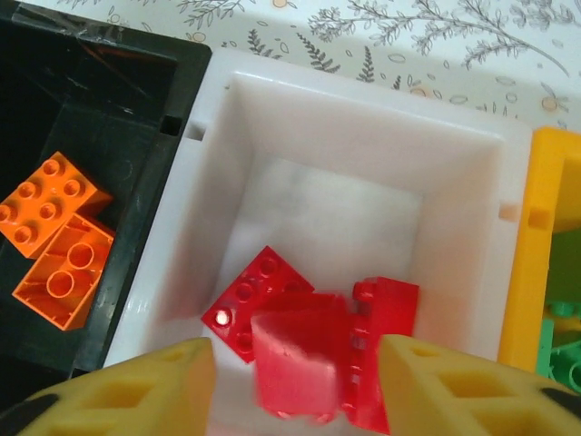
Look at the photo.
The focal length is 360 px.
the orange brick seen at (57, 191) in-plane fingertip correction (mm): left by 119 and up by 9
the white plastic bin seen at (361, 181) in-plane fingertip correction (mm): right by 39 and up by 5
measured depth of the white plastic bin (mm): 203
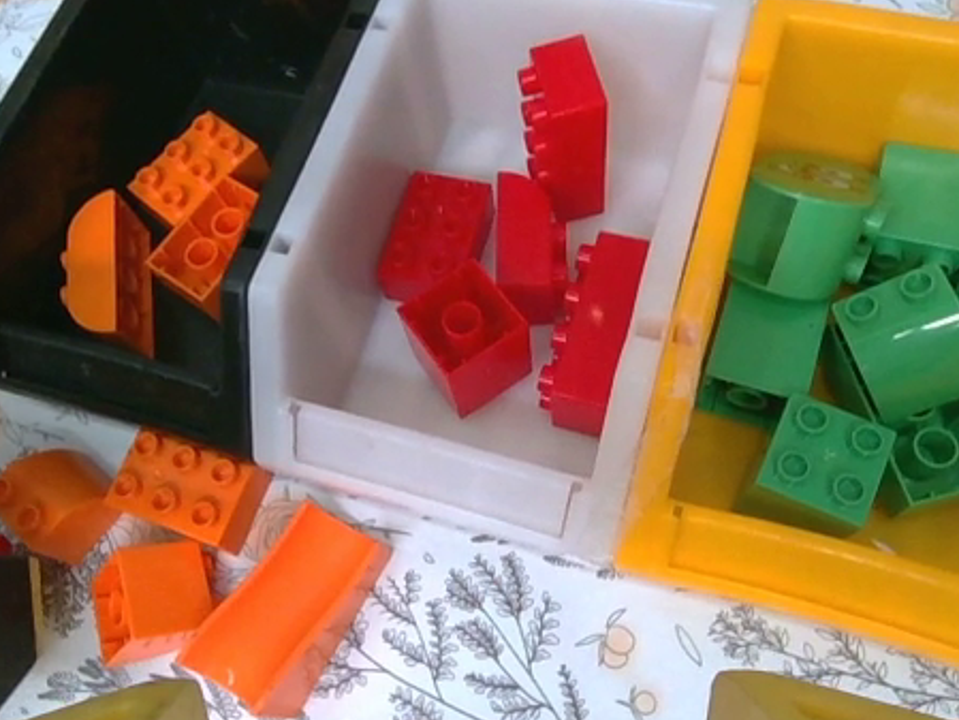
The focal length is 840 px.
measured depth of the white container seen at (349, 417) (mm): 263
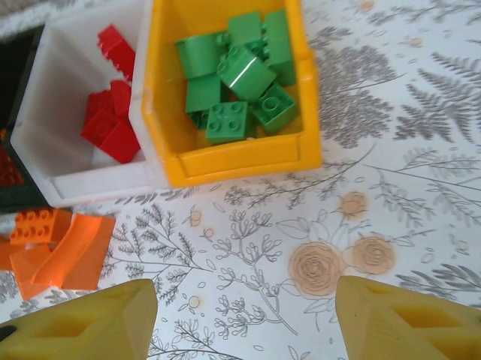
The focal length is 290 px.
measured depth of the orange brick seen at (43, 225) (mm): 273
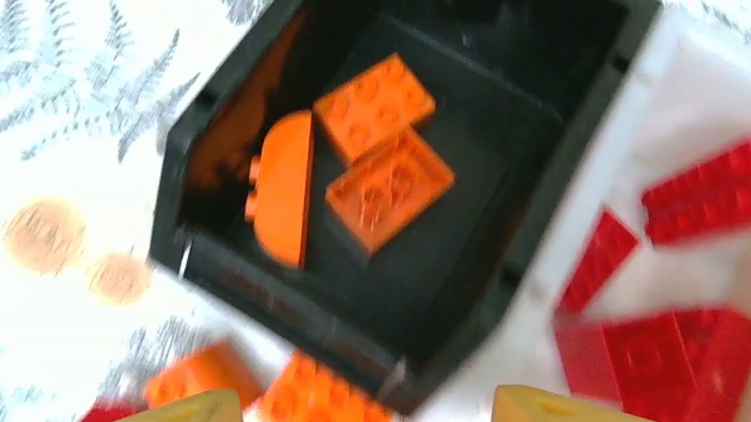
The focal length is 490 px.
measured depth of the orange lego seen at (385, 101) (mm): 221
